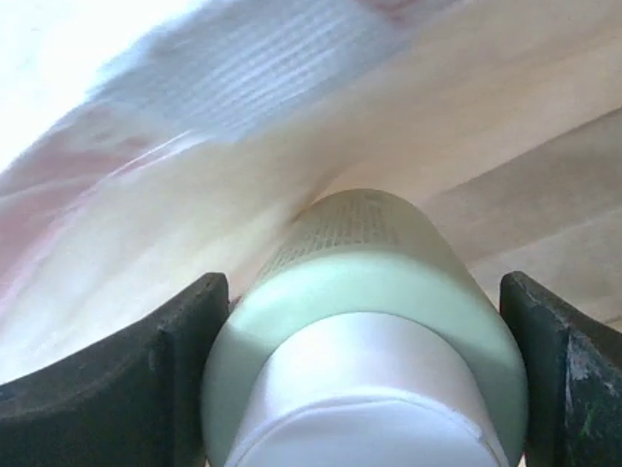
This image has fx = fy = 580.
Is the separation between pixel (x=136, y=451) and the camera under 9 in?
Yes.
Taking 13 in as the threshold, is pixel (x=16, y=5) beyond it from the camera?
Yes.
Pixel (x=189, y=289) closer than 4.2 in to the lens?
No.
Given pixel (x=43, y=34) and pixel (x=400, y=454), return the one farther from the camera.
Pixel (x=43, y=34).
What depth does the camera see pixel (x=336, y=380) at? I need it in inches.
3.4 in.
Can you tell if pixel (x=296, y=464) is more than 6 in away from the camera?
No.
